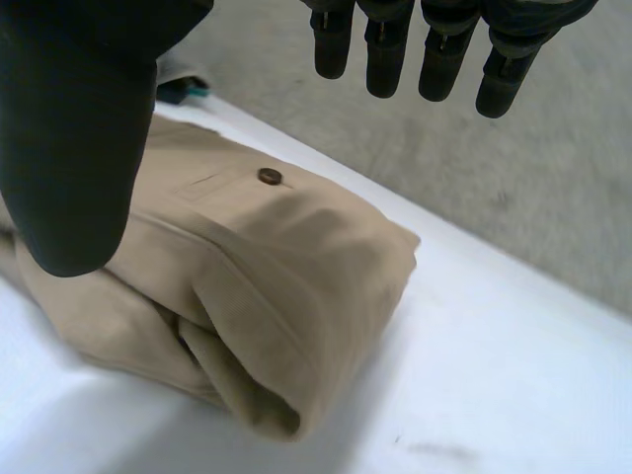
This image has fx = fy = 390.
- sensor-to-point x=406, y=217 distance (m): 0.61
